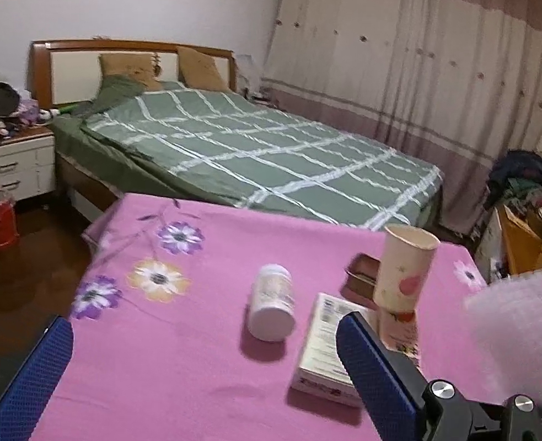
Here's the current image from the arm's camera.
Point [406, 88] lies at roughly 2.86 metres from the camera.
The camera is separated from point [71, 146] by 1.54 metres.
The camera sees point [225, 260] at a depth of 0.44 metres.
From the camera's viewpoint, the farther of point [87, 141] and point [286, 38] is point [286, 38].
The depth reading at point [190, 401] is 0.25 metres.
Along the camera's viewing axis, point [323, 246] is 0.51 metres out.
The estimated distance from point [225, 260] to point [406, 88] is 3.06 metres.
